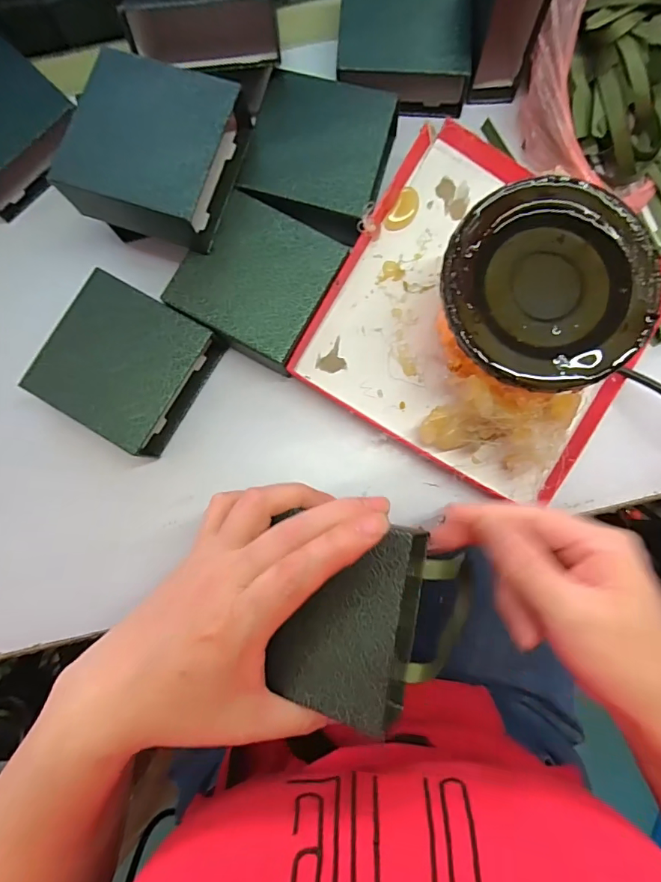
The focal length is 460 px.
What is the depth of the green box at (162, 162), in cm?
28.1
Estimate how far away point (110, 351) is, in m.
0.286
